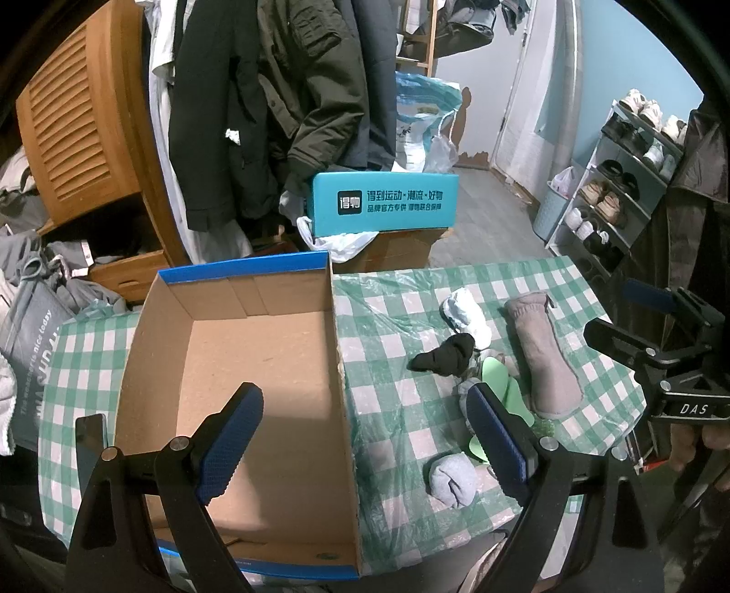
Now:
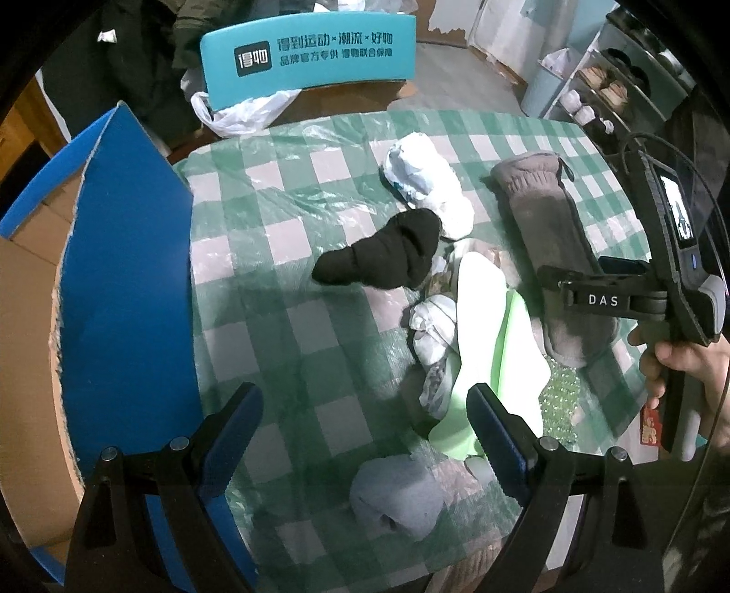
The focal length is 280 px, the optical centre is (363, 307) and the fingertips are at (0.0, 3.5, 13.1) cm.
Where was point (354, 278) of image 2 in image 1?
[430, 369]
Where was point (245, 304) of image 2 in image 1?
[372, 376]
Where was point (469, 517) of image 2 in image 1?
[492, 501]
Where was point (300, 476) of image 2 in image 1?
[400, 469]
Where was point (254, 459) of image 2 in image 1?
[375, 458]
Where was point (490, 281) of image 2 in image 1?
[499, 372]
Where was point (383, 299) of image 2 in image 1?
[442, 380]
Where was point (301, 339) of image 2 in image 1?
[402, 398]
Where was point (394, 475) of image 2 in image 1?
[454, 459]
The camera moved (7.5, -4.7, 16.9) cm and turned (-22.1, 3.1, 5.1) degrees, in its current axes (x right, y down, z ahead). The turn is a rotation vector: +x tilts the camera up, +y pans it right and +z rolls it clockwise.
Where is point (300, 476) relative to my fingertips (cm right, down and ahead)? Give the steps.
Same point in image 1: (400, 469)
Lens distortion: large, but it mostly cancels out here
With the camera's turn undone = (400, 469) rotated by (22.1, -3.1, -5.1) degrees = (389, 343)
Disparity in y = 343 - 476 = -133 px
Pixels from centre = 343 - 307 = 36 px
Depth = (focal length · move down - pixels from centre · move ahead) / disparity = (280 · (-4.7) - 36 · 16.9) / (-133) = (-1316 - 608.4) / (-133) = -1924.4 / (-133) = 14.5 cm
Right of the camera ≈ -3.8 cm
Down from the camera ≈ 10.3 cm
From the fingertips = (right, down, depth) - fingertips = (-3.8, 10.3, 14.5) - (0.0, 3.5, 13.1) = (-3.8, 6.8, 1.4) cm
If I closed now, would that point be between the fingertips? no
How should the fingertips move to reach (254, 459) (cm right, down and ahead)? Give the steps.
Same point in image 1: (375, 458)
Lens distortion: large, but it mostly cancels out here
With the camera's turn undone = (375, 458) rotated by (22.1, -3.1, -5.1) degrees = (367, 337)
Disparity in y = 337 - 459 = -122 px
Pixels from centre = 337 - 307 = 30 px
Depth = (focal length · move down - pixels from centre · move ahead) / disparity = (280 · (-4.7) - 30 · 16.9) / (-122) = (-1316 - 507) / (-122) = -1823 / (-122) = 14.9 cm
Right of the camera ≈ -6.9 cm
Down from the camera ≈ 9.6 cm
From the fingertips = (right, down, depth) - fingertips = (-6.9, 9.6, 14.9) - (0.0, 3.5, 13.1) = (-6.9, 6.1, 1.8) cm
If I closed now, would that point be between the fingertips? no
